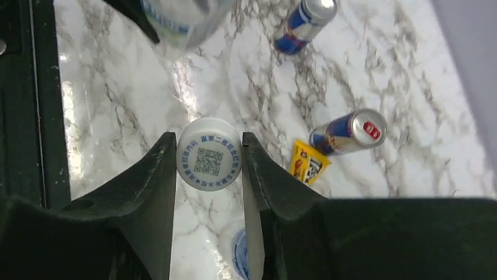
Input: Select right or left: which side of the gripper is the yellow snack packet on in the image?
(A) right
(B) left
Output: A
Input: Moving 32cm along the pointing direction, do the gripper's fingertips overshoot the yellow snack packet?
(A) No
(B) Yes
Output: B
